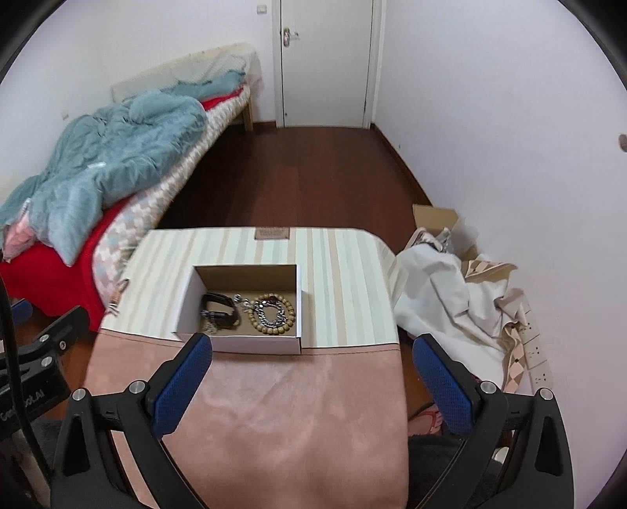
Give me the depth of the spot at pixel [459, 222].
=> I'd say 86.6 centimetres.
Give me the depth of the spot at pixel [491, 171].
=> I'd say 68.2 centimetres.
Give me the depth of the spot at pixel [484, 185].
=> I'd say 73.8 centimetres.
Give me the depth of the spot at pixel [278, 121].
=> I'd say 208.6 centimetres.
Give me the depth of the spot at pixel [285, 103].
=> I'd say 193.9 centimetres.
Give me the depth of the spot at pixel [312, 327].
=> I'd say 37.9 centimetres.
